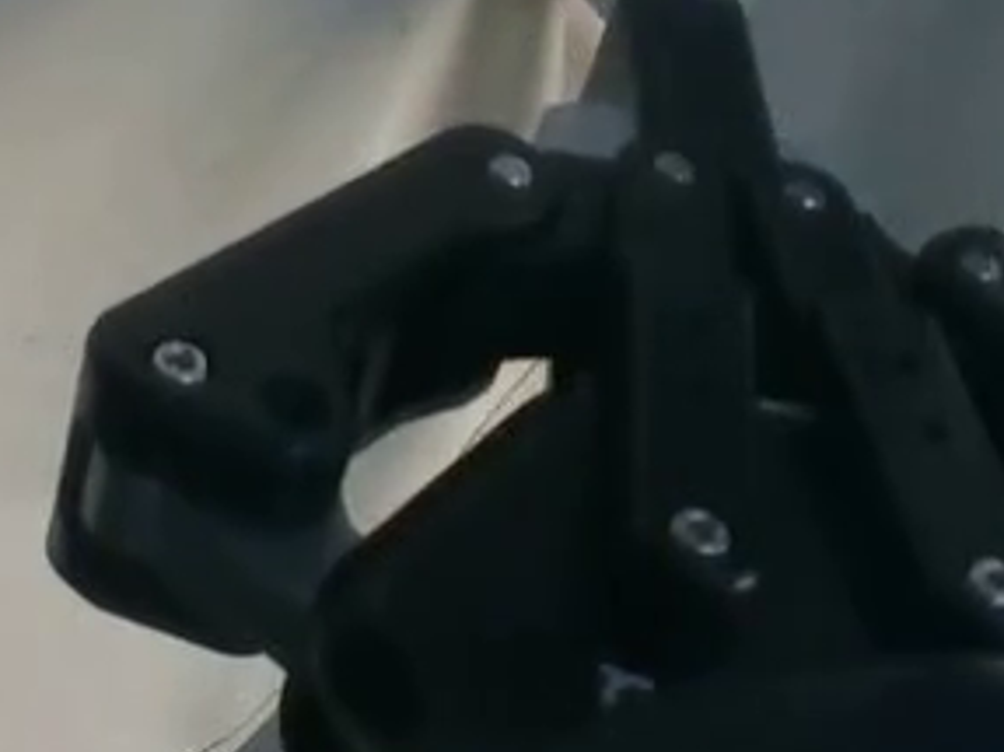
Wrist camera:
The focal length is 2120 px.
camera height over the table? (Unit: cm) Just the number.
35.7
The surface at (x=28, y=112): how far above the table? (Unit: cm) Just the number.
0.0
